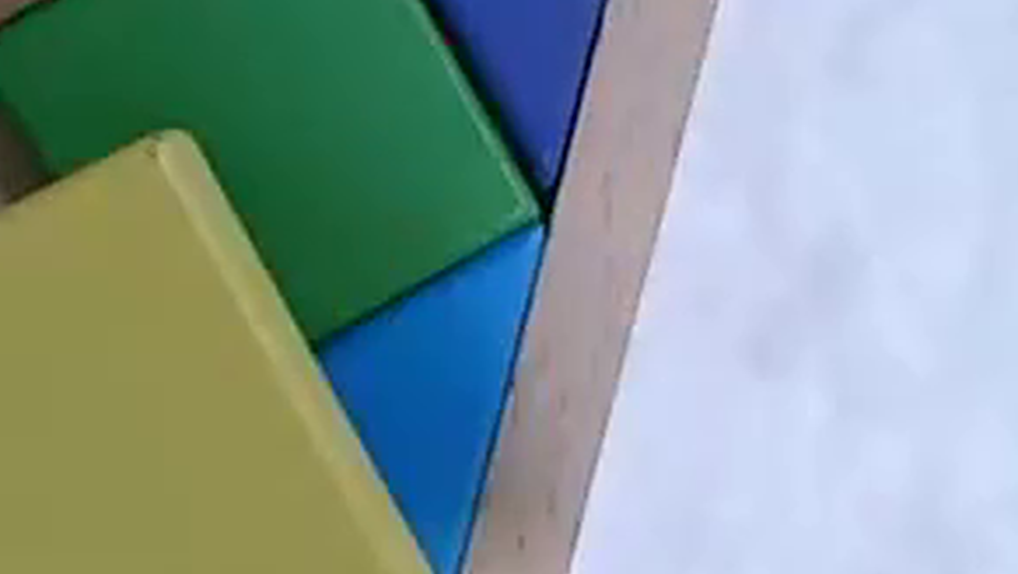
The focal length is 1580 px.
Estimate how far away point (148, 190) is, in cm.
12.9
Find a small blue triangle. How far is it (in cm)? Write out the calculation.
Location: (425, 386)
Edges: (325, 364), (501, 408)
Apparent span = sqrt((501 - 325)^2 + (408 - 364)^2) = 181 px
Physical span ≈ 1.6 cm
Distance from the camera = focal length * physical span / apparent span = 1580 * 1.6 / 181 = 14.0 cm
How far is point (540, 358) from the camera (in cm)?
14.3
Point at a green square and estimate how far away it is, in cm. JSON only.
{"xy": [267, 71], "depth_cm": 13.5}
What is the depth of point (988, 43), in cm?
14.8
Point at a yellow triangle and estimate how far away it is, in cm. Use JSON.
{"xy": [5, 474], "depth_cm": 13.2}
